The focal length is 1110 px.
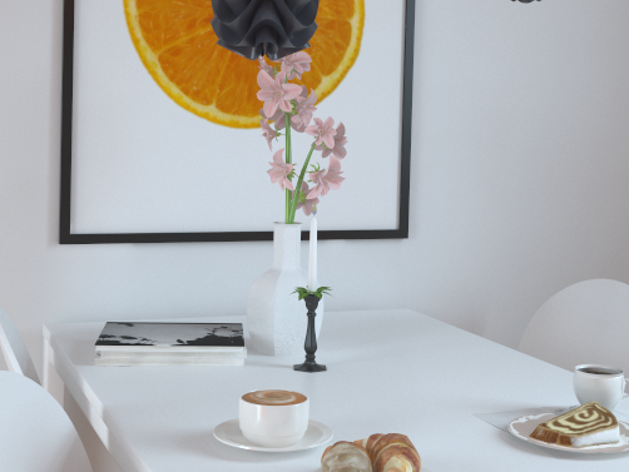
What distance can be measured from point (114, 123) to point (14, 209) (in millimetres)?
271

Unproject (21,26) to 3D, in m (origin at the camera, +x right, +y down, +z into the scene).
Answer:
(-0.60, -0.43, 2.24)

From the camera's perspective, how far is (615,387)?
166 centimetres

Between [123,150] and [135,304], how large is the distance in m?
0.33

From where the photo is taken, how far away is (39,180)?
7.51 ft

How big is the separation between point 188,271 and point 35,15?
631mm

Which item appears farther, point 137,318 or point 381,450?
point 137,318

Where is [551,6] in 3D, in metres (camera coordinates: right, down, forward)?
(0.58, -0.56, 2.69)

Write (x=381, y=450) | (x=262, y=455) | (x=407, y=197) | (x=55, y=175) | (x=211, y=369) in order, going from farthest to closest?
(x=407, y=197), (x=55, y=175), (x=211, y=369), (x=262, y=455), (x=381, y=450)

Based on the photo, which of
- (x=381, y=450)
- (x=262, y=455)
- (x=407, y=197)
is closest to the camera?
(x=381, y=450)

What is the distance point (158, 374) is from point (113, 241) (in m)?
0.53

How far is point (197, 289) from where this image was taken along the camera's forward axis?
2439 mm

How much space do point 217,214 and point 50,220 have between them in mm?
356

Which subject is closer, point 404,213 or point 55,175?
point 55,175

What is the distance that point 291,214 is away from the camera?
207cm

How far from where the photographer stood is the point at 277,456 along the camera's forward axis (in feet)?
4.80

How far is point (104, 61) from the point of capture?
230 centimetres

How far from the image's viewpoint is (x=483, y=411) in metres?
1.71

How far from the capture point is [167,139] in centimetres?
237

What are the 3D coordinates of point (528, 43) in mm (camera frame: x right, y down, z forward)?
(519, -469, 2672)

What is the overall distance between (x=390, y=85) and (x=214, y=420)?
3.76 feet

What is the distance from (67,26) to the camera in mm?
2256

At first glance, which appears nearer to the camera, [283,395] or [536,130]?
[283,395]
